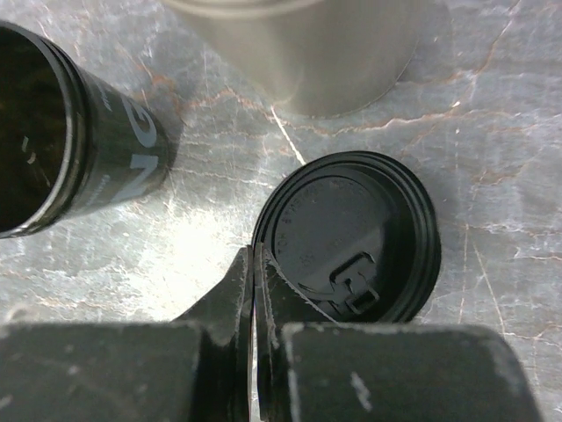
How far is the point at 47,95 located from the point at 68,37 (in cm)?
8.9

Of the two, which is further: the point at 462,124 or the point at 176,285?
the point at 176,285

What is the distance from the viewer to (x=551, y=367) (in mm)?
206

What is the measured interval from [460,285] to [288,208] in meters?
0.104

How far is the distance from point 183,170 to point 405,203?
13.6 centimetres

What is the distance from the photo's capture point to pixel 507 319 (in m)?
0.209

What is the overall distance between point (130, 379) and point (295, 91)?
0.162 meters

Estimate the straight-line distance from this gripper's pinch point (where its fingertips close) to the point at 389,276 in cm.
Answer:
8.1

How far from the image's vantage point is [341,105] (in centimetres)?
20.0

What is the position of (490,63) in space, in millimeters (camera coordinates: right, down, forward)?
(109, -77, 204)

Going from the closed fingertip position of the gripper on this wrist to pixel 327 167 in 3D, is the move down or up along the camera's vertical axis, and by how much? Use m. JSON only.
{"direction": "up", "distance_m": 0.040}

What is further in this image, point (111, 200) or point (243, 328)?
point (111, 200)

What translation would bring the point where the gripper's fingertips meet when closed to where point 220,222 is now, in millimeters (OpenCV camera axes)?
(-28, -10, 90)

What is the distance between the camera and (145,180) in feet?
0.692

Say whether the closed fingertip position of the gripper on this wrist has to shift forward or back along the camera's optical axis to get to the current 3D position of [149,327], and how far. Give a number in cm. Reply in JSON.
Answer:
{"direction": "back", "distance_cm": 11.6}

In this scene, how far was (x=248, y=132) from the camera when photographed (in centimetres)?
23.3

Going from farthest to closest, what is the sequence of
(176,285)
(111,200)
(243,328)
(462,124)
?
1. (176,285)
2. (462,124)
3. (111,200)
4. (243,328)

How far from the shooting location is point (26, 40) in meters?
0.148

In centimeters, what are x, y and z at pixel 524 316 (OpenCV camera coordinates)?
(12.9, 5.6, 20.7)

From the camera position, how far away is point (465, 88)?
207 millimetres

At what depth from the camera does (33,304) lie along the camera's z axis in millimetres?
274

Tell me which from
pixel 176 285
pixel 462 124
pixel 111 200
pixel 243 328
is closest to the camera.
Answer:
pixel 243 328

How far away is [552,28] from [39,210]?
0.254 meters

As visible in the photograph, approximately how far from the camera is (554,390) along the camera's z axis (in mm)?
206

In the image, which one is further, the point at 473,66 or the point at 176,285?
the point at 176,285

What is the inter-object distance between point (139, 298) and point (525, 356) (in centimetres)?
23.3

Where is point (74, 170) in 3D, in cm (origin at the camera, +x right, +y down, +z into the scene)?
(-8.1, -1.6, 14.4)
